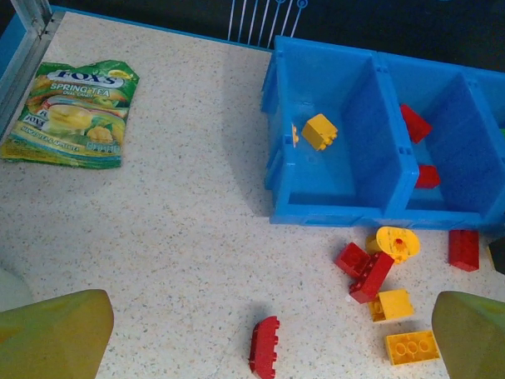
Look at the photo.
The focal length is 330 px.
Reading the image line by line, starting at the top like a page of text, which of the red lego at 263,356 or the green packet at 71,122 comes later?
the red lego
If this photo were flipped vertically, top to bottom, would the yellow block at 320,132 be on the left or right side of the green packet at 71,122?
right
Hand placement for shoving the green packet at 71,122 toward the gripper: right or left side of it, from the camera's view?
left
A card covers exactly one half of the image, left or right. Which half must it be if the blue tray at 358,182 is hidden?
right
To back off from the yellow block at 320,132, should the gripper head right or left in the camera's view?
left
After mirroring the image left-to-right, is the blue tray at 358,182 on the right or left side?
left
